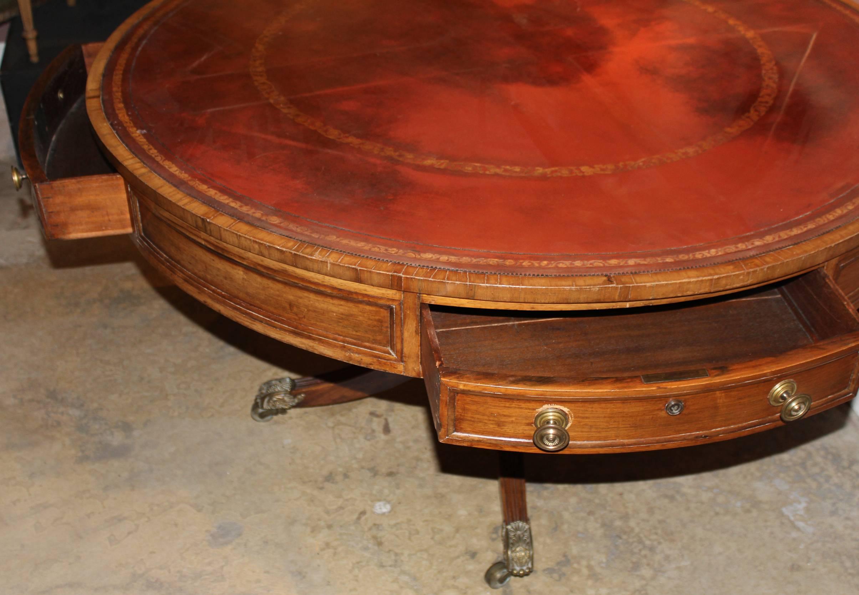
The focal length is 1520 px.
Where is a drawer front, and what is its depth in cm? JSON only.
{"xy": [276, 298], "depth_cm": 151.6}
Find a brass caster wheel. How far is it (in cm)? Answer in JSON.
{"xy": [275, 399], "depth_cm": 196.1}
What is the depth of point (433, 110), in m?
1.657
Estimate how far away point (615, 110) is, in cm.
165.7
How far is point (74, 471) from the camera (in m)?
1.897
